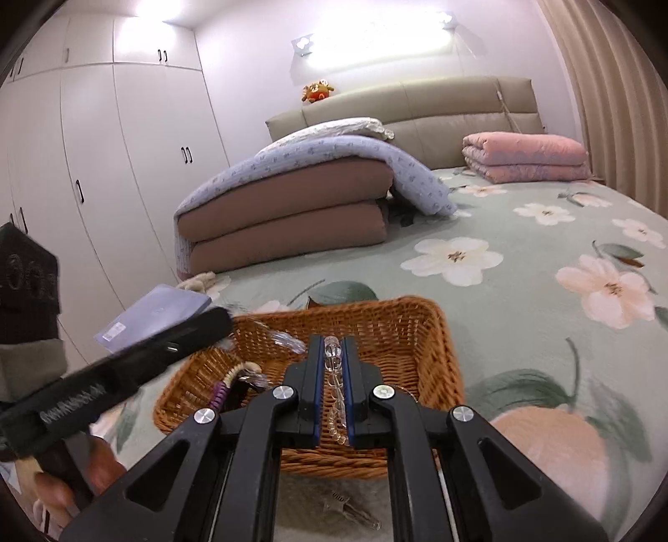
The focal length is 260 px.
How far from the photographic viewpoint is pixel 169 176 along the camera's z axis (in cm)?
131.2

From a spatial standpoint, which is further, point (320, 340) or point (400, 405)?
point (320, 340)

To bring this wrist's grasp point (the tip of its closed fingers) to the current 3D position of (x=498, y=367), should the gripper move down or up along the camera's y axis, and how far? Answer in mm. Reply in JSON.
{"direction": "down", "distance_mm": 59}

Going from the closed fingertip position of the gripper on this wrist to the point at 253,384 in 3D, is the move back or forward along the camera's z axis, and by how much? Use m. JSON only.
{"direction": "forward", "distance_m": 0.111}

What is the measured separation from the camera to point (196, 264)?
726mm

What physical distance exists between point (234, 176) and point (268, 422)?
26.28 inches

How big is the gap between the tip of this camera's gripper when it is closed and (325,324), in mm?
168

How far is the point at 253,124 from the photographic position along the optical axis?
1.696m

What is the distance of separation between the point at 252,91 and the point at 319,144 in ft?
5.399

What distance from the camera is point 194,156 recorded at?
151.6 cm

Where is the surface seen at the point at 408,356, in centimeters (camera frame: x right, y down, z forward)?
(8.3, 8.7, 26.5)

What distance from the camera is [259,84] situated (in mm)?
1521

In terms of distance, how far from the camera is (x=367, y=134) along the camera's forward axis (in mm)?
1007

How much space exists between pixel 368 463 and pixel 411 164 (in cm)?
60.0

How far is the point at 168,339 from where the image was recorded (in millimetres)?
106

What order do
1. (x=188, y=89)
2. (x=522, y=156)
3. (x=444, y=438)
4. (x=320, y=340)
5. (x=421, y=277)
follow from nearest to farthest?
(x=444, y=438), (x=320, y=340), (x=421, y=277), (x=522, y=156), (x=188, y=89)

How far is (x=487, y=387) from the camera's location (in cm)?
20.5

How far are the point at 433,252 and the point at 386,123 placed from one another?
4.207 feet

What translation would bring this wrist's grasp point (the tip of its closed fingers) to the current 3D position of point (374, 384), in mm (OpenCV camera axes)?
(14, 2, -42)

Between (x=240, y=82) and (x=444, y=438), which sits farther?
(x=240, y=82)

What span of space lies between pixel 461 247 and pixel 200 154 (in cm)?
188.4

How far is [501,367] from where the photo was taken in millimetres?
218

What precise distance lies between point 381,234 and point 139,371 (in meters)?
0.572

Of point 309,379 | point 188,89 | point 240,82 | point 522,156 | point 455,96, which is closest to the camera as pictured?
point 309,379

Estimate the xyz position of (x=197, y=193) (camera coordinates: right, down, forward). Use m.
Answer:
(-0.394, -0.244, 0.640)

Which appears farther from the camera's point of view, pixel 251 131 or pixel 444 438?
pixel 251 131

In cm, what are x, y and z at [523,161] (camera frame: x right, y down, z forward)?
(82.7, -50.4, 80.0)
